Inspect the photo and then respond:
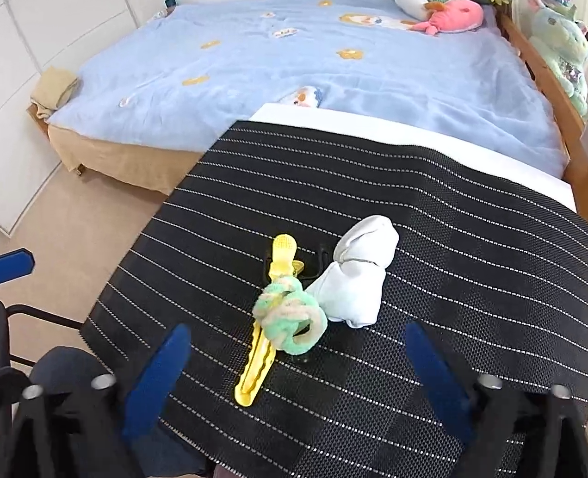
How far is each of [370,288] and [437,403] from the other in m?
0.086

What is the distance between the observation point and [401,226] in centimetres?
20.2

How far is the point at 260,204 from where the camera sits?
244mm

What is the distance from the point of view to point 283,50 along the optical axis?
628mm

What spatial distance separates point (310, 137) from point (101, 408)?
284mm

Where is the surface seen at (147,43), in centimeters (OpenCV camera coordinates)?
(-69.4, -93.8, 98.7)

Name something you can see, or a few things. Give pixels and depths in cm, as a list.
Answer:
- yellow hair clip (260, 365): 15.8 cm
- green fuzzy scrunchie (290, 321): 13.6 cm
- rolled white cloth (364, 270): 15.6 cm
- black striped mat (457, 298): 16.9 cm

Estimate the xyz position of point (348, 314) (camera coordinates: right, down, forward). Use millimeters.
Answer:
(30, 41, 151)

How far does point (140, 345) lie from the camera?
18.8 cm

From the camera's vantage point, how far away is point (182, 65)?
70.7cm

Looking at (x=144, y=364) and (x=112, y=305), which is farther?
(x=112, y=305)

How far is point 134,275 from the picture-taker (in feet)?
0.743

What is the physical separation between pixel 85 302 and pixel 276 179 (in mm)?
958

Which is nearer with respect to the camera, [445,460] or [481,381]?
[481,381]

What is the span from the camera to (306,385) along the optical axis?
6.17 inches

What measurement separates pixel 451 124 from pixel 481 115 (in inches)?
2.64

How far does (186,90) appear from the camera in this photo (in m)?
0.540

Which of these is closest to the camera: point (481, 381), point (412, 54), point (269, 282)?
point (481, 381)
